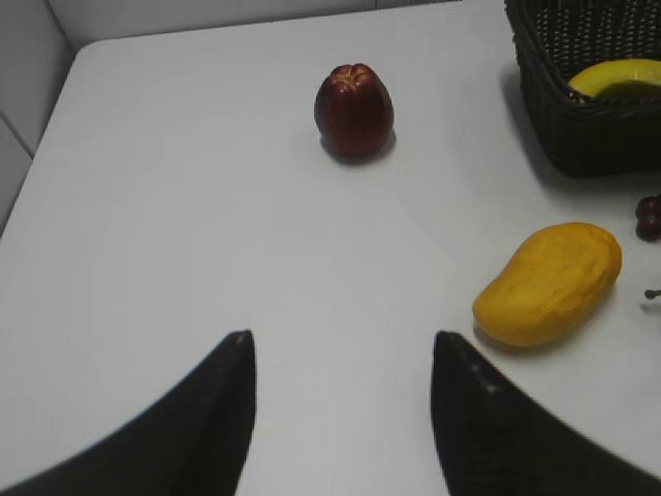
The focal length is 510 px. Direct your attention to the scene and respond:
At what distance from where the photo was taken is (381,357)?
38.1 cm

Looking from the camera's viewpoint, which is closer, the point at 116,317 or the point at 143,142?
the point at 116,317

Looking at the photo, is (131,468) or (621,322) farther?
(621,322)

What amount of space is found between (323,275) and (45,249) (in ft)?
0.781

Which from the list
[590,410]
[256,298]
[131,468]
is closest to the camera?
[131,468]

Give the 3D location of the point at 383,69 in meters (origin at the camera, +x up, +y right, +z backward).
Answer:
(0.186, 0.057, -0.575)

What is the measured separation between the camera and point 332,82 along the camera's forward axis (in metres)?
0.448

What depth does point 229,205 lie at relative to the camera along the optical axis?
1.536ft

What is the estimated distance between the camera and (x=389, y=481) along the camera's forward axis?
12.77 inches

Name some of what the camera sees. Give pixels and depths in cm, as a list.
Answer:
- dark red apple (354,111): 44.8 cm
- basket (589,134): 40.2 cm
- yellow-orange mango (549,282): 34.6 cm

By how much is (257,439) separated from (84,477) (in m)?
0.297

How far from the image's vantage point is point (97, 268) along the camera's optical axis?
425 mm

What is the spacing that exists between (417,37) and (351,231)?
29.7cm

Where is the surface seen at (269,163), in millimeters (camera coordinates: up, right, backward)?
(69, -64, -500)

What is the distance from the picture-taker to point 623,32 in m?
0.507

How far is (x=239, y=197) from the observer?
1.553 feet

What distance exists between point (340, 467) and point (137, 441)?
11.30 inches

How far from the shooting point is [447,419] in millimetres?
104
